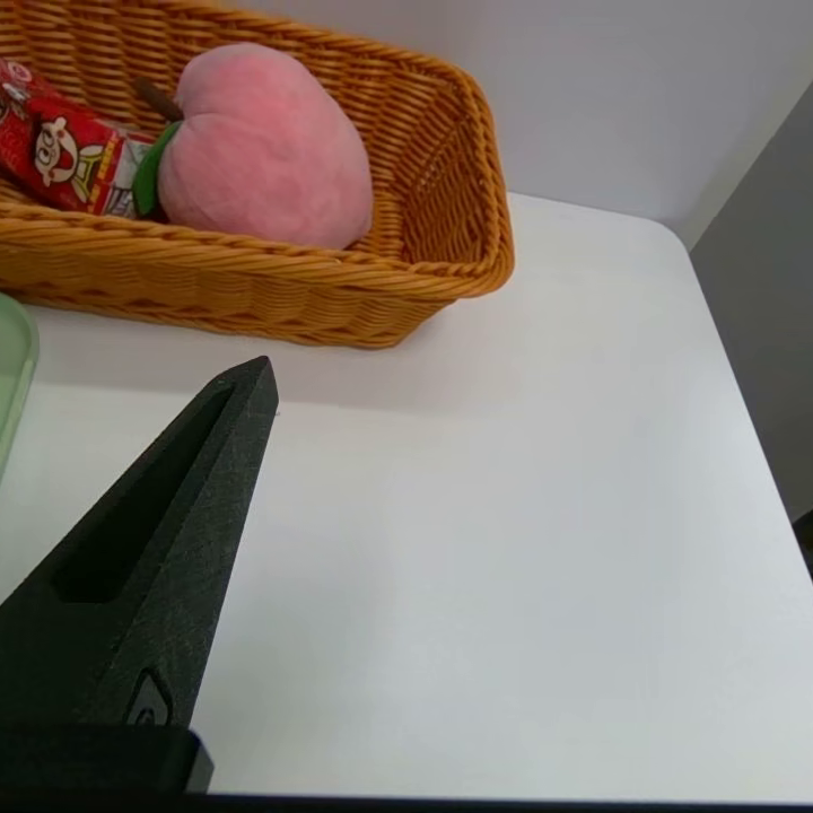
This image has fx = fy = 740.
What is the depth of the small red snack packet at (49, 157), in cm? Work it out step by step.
Physical size ≈ 4.9 cm
Edge pixels: (30, 191), (81, 104)
Size in pixels = √((81 - 30)² + (191 - 104)²) = 101 px
Distance from the camera = focal length × physical size / size in pixels = 740 × 4.9 / 101 = 35.9 cm
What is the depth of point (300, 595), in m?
0.31
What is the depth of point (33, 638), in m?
0.07
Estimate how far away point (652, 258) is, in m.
0.54
